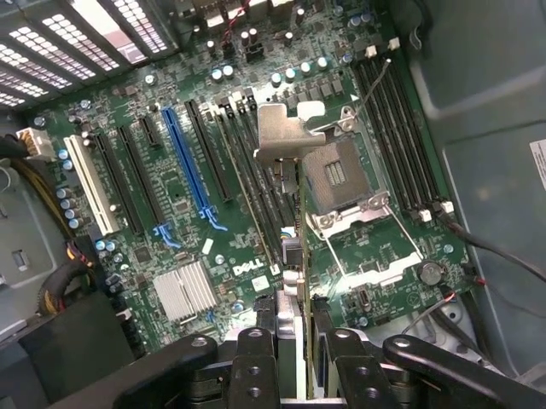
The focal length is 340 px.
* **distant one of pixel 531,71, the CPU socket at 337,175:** The CPU socket at 337,175.
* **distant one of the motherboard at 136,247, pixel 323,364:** The motherboard at 136,247.
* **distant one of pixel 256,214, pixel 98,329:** Pixel 256,214.
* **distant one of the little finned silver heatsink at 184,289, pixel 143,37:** The little finned silver heatsink at 184,289.
